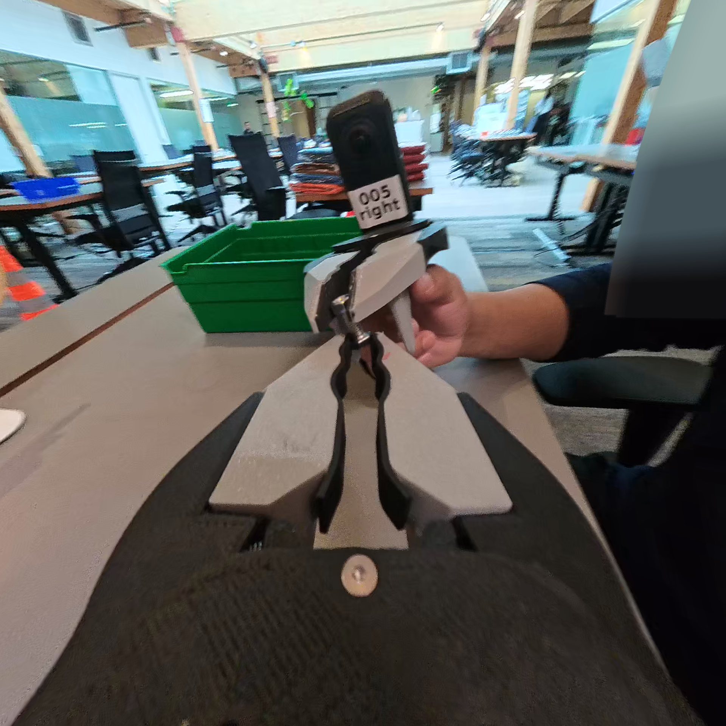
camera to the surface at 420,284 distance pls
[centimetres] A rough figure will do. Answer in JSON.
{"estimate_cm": 18}
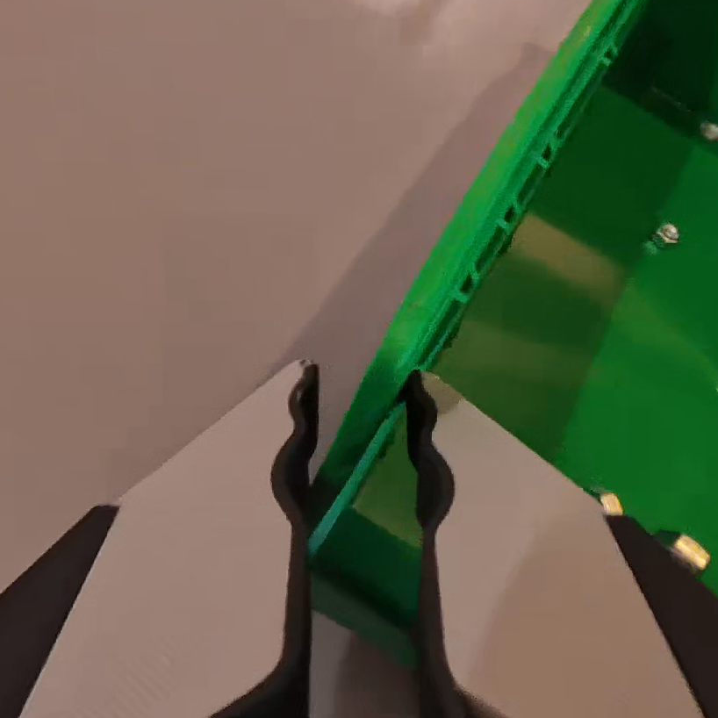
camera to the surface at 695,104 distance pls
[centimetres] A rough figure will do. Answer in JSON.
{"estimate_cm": 31}
